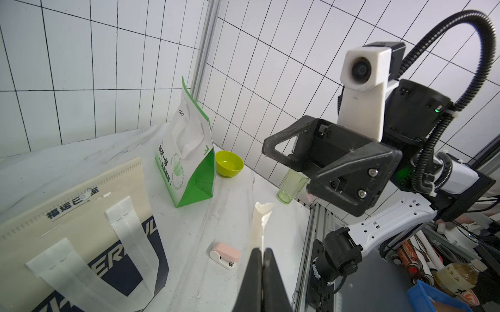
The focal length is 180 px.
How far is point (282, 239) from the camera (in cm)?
54.3
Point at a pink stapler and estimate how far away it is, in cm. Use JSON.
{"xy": [224, 254], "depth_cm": 39.9}
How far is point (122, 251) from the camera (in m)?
0.21
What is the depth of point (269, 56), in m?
0.66
